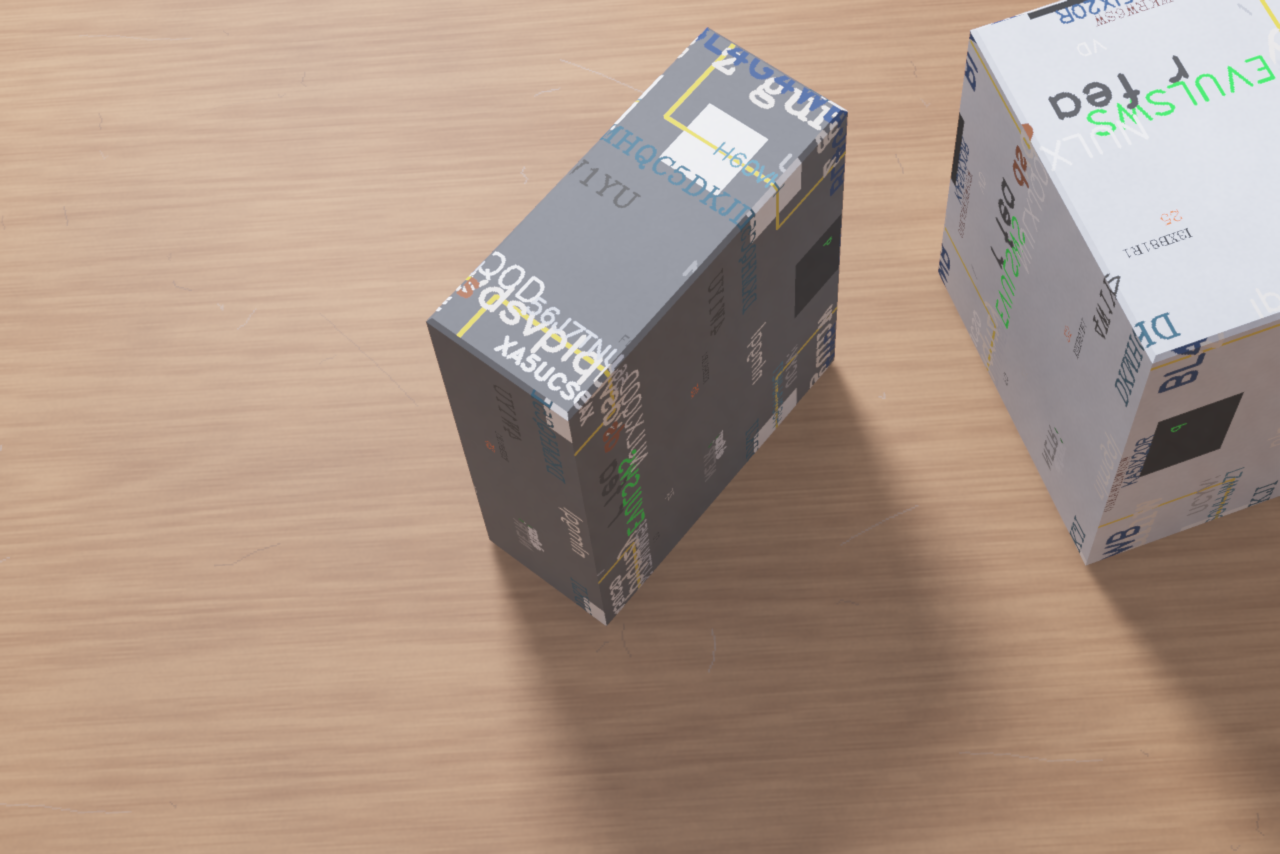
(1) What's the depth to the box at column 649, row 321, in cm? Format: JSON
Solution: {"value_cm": 31.8}
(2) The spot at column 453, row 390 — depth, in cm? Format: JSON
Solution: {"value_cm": 33.9}
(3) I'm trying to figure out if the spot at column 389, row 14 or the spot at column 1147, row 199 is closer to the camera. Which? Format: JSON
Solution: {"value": "spot at column 1147, row 199"}
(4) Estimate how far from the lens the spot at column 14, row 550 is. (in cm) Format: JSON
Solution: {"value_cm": 39.9}
